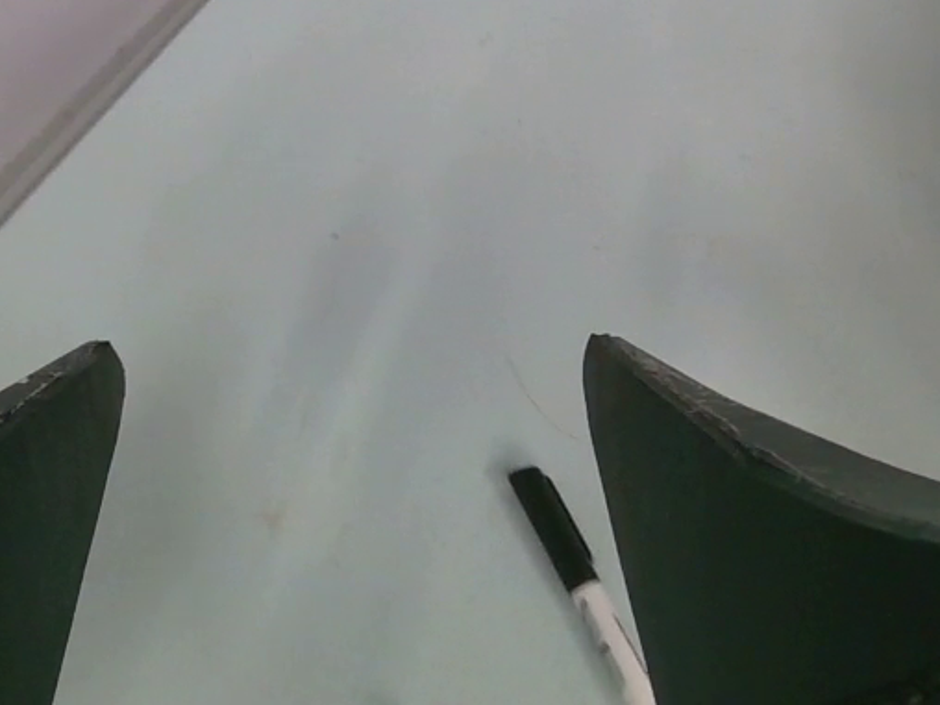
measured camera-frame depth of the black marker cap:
258 mm
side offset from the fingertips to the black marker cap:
Right 63 mm
